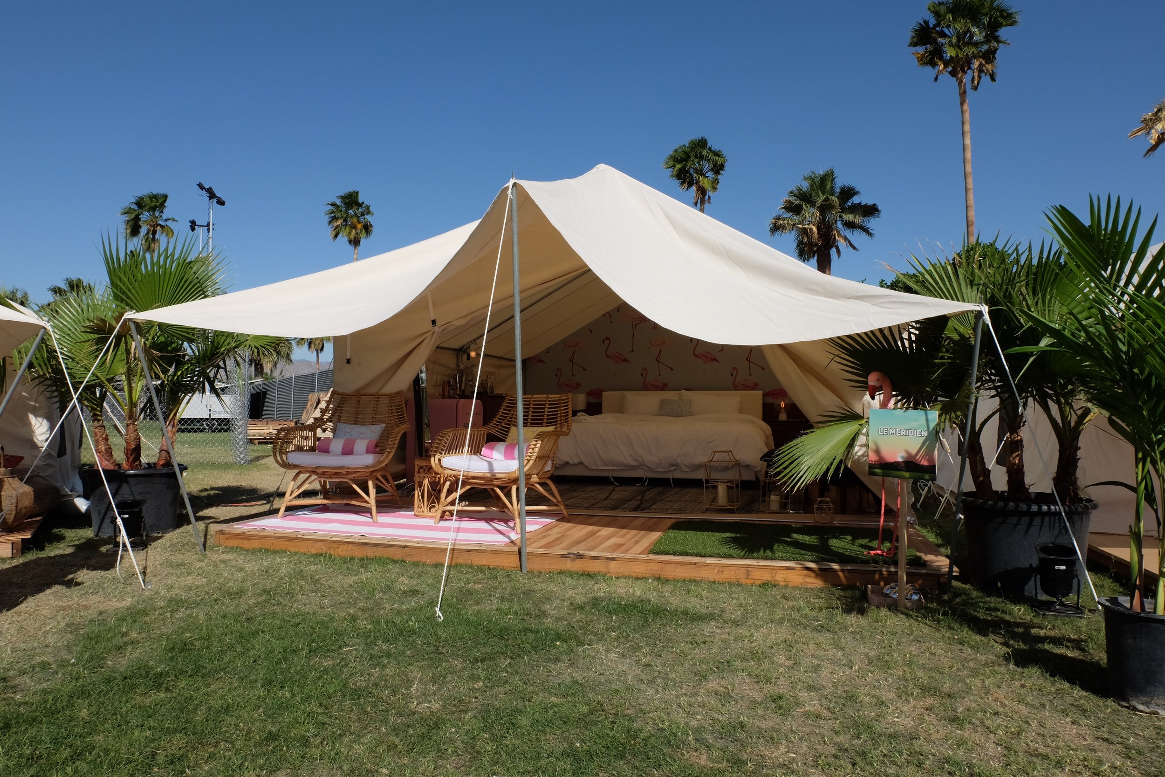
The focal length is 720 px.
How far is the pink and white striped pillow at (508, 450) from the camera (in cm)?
512.9
